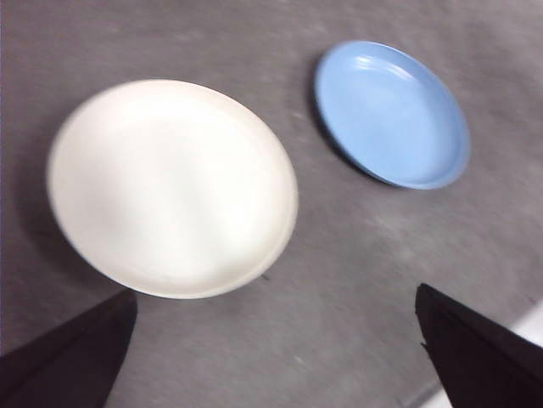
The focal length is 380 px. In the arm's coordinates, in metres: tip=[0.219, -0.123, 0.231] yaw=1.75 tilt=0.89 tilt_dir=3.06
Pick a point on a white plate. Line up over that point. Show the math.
White plate: at (171, 189)
Spot straight below the gripper: (199, 366)
Gap right in the picture ≈ -0.039 m
Gap up in the picture ≈ 0.142 m
Picture right, in the arm's axes = (cos(yaw), sin(yaw)) = (cos(1.75), sin(1.75)) = (-0.178, 0.984)
Picture up, in the arm's axes = (-sin(yaw), cos(yaw)) = (-0.984, -0.178)
Move = gap right × picture right + gap up × picture up = -0.039 × (-0.178, 0.984) + 0.142 × (-0.984, -0.178) = (-0.133, -0.064) m
Goal = tip + move = (0.219, -0.123) + (-0.133, -0.064) = (0.086, -0.187) m
Distance to move = √((-0.133)² + (-0.064)²) = 0.148 m
Lined up to begin with (within 0.02 m)? 0.148 ≥ 0.02, so no
